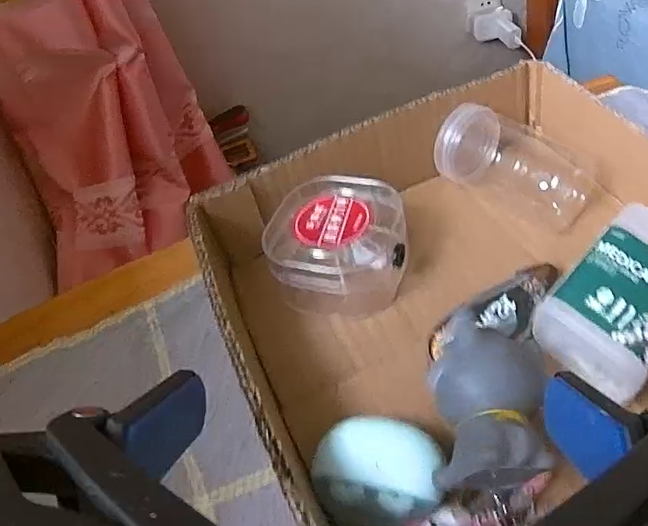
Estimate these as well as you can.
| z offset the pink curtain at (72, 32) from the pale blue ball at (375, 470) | 0.33 m |
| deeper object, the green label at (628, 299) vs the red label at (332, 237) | the red label |
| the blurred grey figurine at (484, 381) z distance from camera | 0.23 m |
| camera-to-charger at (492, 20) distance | 1.05 m |
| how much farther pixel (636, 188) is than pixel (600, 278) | 0.06 m |
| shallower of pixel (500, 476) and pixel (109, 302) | pixel (500, 476) |
